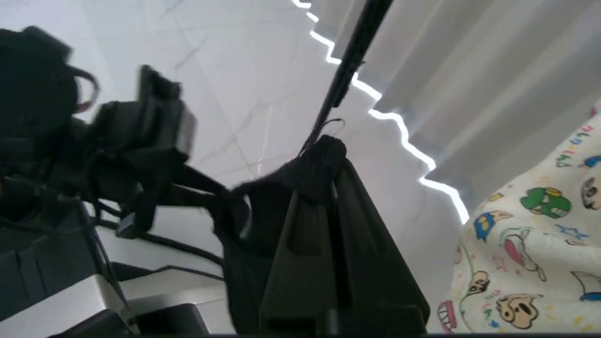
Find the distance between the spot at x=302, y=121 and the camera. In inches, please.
It's 51.0 in away.
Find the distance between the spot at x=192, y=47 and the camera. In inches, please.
It's 54.5 in away.
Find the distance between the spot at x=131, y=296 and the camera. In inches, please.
It's 24.3 in away.
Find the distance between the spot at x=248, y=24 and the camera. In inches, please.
It's 59.7 in away.
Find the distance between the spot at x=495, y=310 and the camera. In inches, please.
It's 13.4 in away.
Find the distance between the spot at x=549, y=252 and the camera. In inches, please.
It's 11.9 in away.
